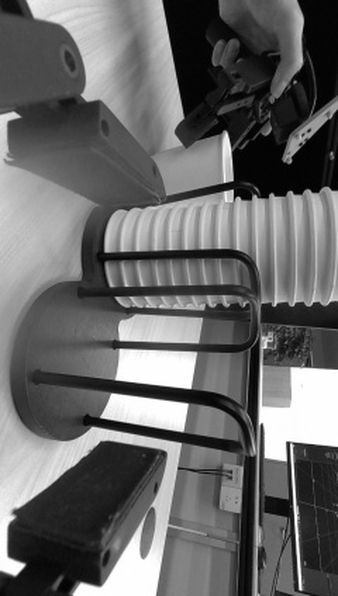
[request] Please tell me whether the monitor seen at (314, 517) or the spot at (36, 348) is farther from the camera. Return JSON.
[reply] {"result": "monitor seen at (314, 517)"}
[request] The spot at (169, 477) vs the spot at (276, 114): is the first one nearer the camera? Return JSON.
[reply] {"result": false}
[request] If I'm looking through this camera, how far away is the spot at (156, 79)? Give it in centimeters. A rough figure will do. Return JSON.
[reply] {"result_cm": 40}
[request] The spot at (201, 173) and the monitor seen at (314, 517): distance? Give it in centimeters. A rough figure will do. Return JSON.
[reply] {"result_cm": 172}
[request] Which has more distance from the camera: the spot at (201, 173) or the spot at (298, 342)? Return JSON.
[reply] {"result": "spot at (298, 342)"}
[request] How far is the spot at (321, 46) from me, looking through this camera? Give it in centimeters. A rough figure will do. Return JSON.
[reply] {"result_cm": 97}
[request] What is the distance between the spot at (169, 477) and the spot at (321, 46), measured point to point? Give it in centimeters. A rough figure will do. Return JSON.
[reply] {"result_cm": 128}
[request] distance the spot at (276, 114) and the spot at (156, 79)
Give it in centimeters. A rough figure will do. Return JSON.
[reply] {"result_cm": 18}
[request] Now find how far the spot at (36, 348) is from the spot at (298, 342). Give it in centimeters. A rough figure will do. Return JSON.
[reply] {"result_cm": 466}
